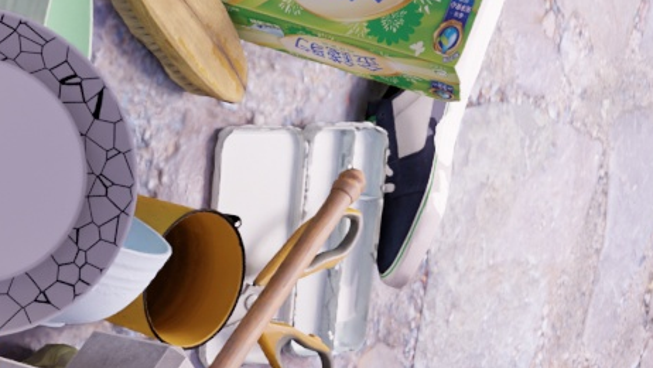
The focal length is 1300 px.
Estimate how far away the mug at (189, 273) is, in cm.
93.7
